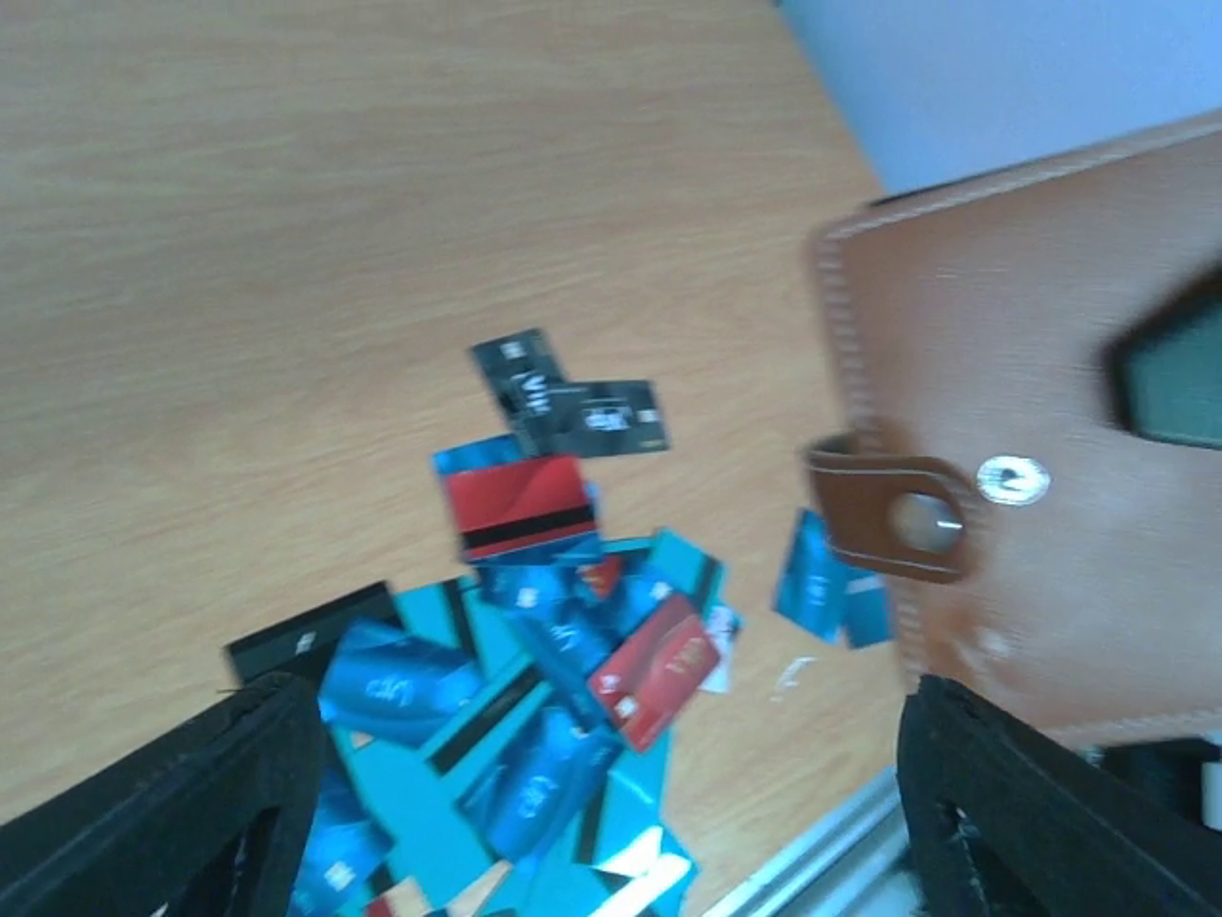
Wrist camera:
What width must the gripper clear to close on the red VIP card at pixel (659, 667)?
2.1 in.
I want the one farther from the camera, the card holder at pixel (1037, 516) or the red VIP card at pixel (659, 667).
The red VIP card.
